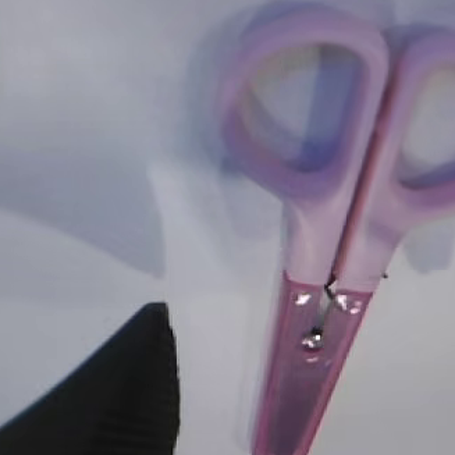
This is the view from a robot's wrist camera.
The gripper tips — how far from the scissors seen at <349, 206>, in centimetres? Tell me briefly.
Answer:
The gap from the gripper tips to the scissors seen at <349, 206> is around 2.1 centimetres.
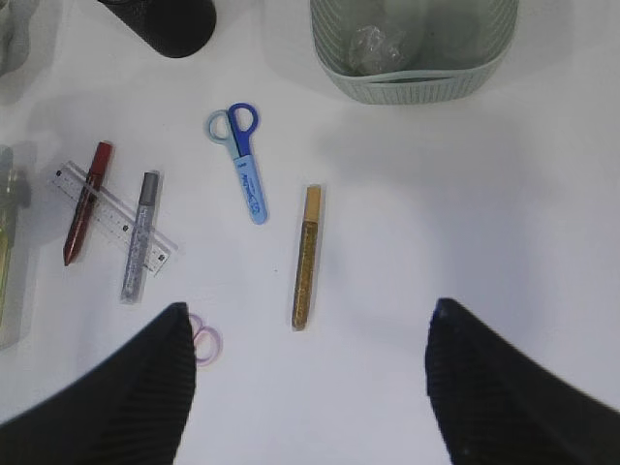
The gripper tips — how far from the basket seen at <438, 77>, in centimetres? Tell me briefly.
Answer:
The gap from the gripper tips to the basket seen at <438, 77> is around 28.1 centimetres.
